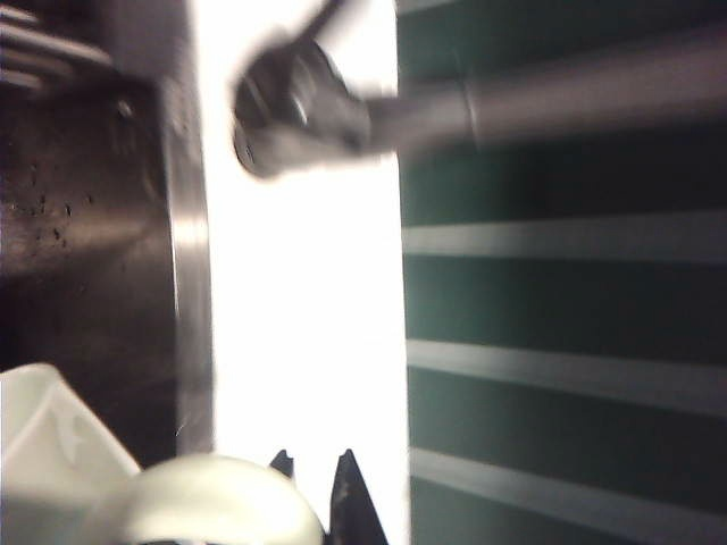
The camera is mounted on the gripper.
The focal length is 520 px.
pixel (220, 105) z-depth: 292 mm.
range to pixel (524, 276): 320 mm.
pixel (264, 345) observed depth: 332 mm.
